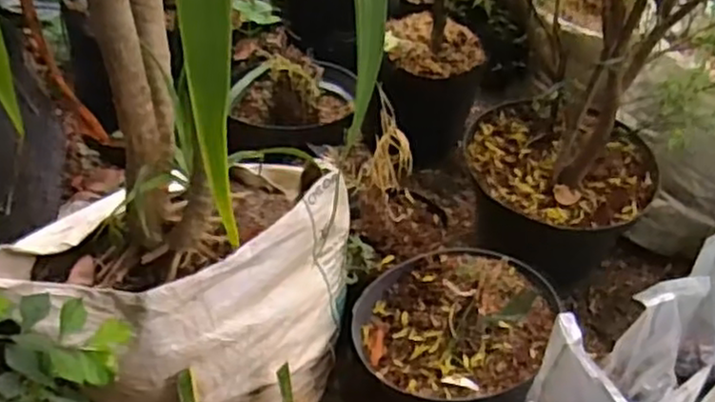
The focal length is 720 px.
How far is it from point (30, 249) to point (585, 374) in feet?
1.987

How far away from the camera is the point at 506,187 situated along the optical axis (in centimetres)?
100.0

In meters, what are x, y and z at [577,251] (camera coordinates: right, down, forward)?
(0.343, 0.080, 1.107)

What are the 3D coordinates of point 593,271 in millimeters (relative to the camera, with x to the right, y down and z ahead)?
(375, 113, 1126)

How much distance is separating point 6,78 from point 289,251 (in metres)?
0.326

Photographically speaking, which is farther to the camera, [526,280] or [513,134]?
[513,134]

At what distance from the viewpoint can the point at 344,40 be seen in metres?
1.431

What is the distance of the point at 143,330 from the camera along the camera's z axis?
27.82 inches

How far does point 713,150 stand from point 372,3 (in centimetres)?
88.5

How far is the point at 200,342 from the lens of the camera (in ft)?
2.433

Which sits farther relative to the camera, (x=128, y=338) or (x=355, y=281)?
(x=355, y=281)

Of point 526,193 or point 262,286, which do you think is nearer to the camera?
point 262,286

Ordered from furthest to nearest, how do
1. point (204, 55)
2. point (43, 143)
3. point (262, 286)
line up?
point (43, 143)
point (262, 286)
point (204, 55)

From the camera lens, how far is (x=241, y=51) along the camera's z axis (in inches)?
51.85

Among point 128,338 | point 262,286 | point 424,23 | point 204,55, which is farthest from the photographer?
point 424,23

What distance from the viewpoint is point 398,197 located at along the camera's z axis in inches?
39.83

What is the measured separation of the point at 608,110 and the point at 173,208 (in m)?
0.555

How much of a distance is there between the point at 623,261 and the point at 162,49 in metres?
0.786

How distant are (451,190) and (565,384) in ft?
1.910

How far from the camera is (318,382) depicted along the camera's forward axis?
2.857 ft

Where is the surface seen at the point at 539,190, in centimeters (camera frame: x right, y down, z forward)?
(25.4, -1.4, 99.7)

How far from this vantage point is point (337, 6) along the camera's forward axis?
4.622 ft

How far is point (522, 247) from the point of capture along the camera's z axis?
42.72 inches
